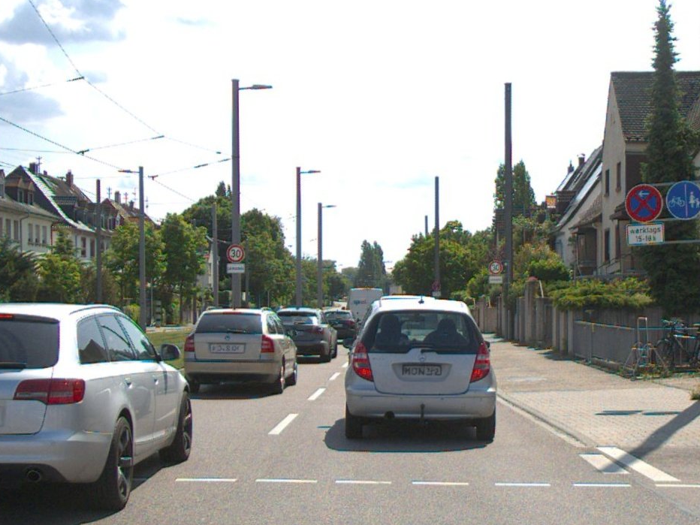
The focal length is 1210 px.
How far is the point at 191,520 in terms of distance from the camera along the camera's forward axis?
8687 mm

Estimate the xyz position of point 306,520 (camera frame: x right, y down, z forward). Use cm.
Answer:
(-32, 179, 878)

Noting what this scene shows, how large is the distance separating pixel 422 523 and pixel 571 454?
14.6ft

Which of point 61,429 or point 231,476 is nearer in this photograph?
point 61,429

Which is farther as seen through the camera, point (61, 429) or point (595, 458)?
point (595, 458)

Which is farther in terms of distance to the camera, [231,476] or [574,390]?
[574,390]

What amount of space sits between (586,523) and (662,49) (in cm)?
2802

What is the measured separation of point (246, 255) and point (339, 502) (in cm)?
3209

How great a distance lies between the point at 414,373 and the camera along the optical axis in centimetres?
1330

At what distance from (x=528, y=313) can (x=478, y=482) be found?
3754 cm

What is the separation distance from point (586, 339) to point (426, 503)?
2392cm

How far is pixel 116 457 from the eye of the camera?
28.1 feet

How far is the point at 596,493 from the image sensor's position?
10.0 meters

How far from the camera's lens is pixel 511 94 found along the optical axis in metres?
54.2

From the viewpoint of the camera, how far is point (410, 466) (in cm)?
1164

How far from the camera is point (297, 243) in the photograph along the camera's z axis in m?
67.4

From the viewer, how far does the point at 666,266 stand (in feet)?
113

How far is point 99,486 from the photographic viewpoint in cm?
835

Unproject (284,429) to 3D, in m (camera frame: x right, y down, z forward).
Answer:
(-0.80, 1.97, 14.97)

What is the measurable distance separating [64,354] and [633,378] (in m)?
18.1

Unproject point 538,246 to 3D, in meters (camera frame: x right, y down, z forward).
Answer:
(10.09, -0.80, 64.43)

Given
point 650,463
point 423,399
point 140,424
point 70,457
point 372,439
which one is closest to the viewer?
point 70,457

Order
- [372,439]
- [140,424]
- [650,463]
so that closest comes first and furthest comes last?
[140,424]
[650,463]
[372,439]
